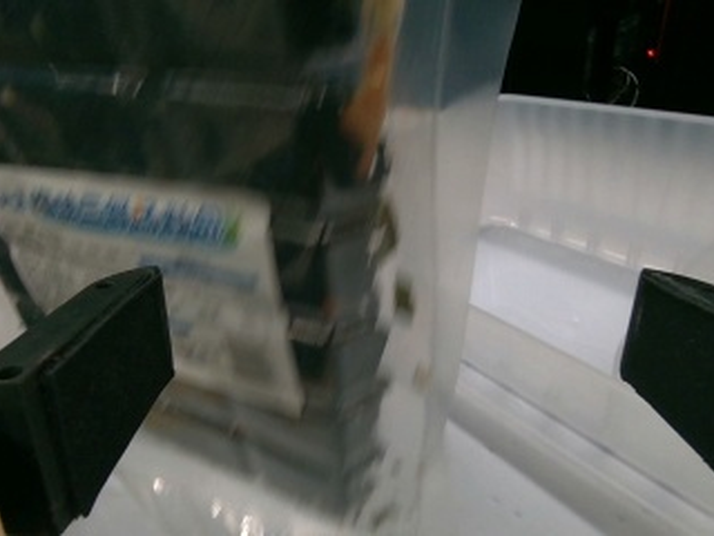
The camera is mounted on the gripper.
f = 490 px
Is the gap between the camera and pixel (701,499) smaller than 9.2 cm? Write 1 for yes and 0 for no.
0

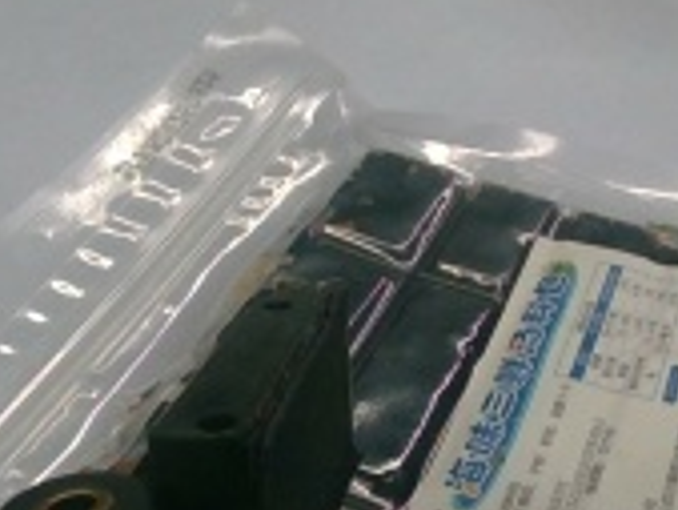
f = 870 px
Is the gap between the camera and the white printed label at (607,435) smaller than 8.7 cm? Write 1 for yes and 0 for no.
0

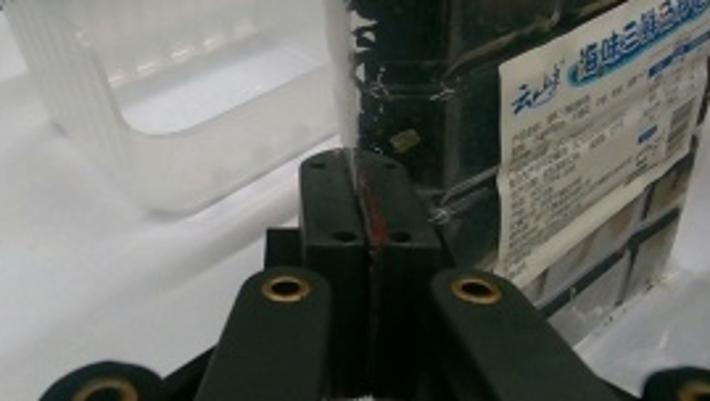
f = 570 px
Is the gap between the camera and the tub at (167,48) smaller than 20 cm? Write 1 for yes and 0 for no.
0

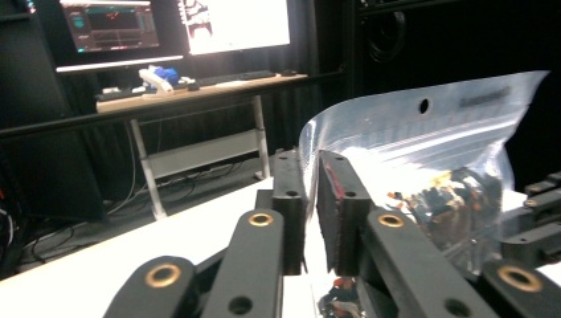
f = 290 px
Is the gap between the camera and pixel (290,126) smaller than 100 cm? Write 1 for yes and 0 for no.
0

